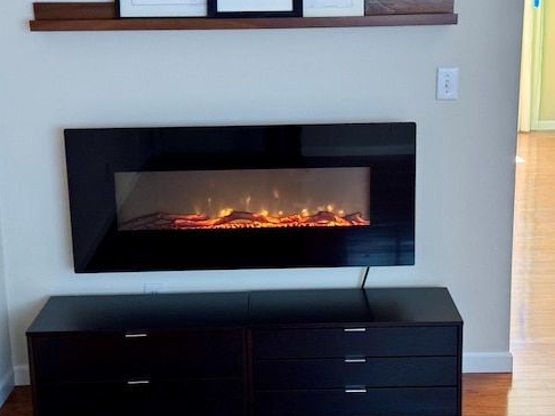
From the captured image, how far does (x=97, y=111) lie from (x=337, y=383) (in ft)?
4.24

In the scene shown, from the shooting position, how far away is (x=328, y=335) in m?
3.20

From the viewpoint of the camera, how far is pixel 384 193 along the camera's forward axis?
339 centimetres

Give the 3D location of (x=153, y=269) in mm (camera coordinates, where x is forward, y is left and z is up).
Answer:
(3420, 454, -224)

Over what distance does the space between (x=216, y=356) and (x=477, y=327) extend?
107 centimetres

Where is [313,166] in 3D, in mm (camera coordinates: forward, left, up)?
(3360, -130, 151)

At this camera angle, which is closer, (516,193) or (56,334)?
(56,334)

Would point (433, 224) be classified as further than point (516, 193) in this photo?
No

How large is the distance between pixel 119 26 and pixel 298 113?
2.31 ft

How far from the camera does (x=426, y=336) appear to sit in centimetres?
320

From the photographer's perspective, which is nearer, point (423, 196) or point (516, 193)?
point (423, 196)

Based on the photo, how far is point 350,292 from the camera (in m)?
3.50

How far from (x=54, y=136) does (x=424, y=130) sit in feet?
4.42

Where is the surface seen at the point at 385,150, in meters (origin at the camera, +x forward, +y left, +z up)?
(3.34, -0.39, 0.21)

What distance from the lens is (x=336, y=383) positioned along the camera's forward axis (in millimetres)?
3246

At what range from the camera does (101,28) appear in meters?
3.23

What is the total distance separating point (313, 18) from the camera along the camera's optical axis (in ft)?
10.6

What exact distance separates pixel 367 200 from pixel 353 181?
0.29 feet

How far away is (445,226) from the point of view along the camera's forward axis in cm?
350

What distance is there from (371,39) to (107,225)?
1.17m

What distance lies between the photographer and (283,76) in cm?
335
